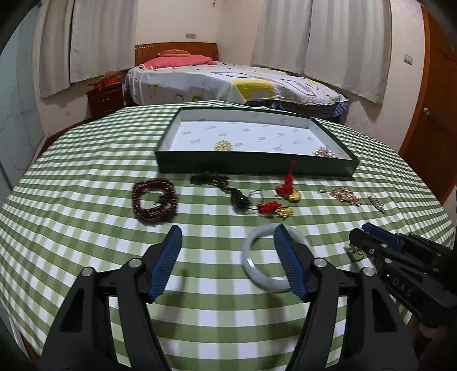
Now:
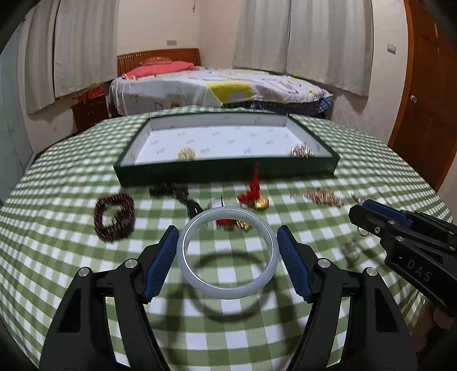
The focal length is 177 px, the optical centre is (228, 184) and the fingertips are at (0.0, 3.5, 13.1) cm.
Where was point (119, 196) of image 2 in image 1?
[159, 180]
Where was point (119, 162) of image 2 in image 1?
[157, 148]
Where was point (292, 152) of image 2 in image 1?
[317, 154]
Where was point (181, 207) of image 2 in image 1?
[223, 195]
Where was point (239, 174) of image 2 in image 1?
[271, 169]
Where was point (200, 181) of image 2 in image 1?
[236, 173]
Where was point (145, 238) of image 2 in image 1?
[190, 223]
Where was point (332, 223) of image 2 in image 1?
[353, 219]
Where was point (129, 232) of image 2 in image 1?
[172, 216]
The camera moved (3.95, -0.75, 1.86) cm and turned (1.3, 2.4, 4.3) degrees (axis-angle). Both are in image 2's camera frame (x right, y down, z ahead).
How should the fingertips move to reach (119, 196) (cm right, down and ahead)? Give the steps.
Match in image 1: (159, 180)
Lens distortion: too large to triangulate
Depth by eye ≈ 18.9 cm
Right of the camera ≈ -13.5 cm
Down from the camera ≈ 1.5 cm
From the fingertips = (right, down, depth) − fingertips = (-13.5, 1.5, 18.9) − (0.0, 3.5, 13.1) = (-13.5, -2.0, 5.8) cm
Between the fingers? no
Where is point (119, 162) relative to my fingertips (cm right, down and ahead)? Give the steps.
Match in image 1: (157, 148)
Lens distortion: too large to triangulate
Depth by eye ≈ 20.5 cm
Right of the camera ≈ -14.9 cm
Down from the camera ≈ -2.9 cm
From the fingertips = (right, down, depth) − fingertips = (-14.9, -2.9, 20.5) − (0.0, 3.5, 13.1) = (-14.9, -6.4, 7.4) cm
Between the fingers? no
